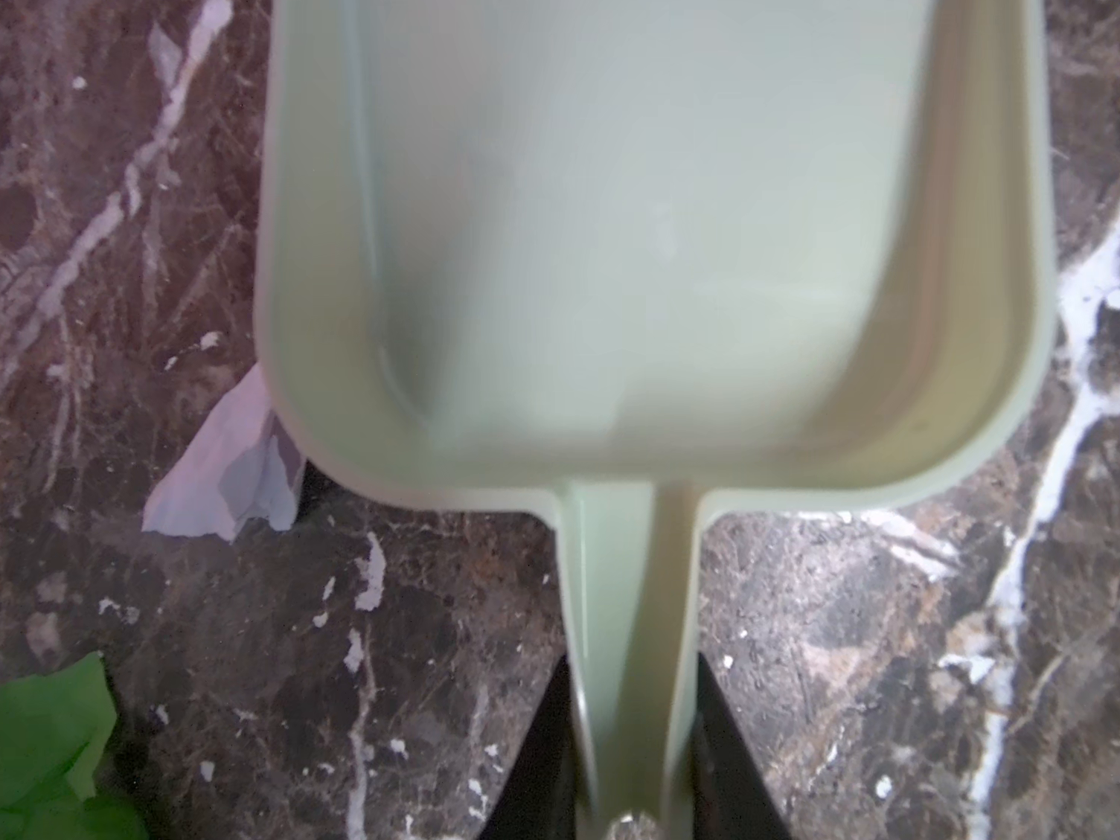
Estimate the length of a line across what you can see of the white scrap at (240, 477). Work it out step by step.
Real size ≈ 3.1 cm
Opposite edges: (192, 441), (295, 518)
Apparent size = √((295 - 192)² + (518 - 441)²) = 129 px
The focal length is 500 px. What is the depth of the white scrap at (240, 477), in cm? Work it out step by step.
Depth = focal length × real size / apparent size = 500 × 3.1 / 129 = 12.0 cm
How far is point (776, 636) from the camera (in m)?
0.131
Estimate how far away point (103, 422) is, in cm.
13.7
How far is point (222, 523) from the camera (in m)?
0.128
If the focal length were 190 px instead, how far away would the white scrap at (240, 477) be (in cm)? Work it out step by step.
Depth = focal length × real size / apparent size = 190 × 3.1 / 129 = 4.6 cm
